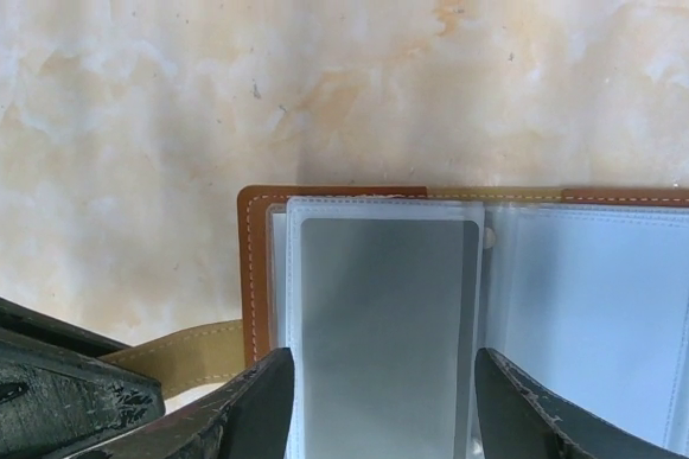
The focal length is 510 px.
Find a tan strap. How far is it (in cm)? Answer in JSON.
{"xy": [192, 358], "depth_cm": 16.0}
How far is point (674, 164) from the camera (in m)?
0.15
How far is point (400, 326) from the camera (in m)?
0.16
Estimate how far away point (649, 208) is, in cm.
15.1
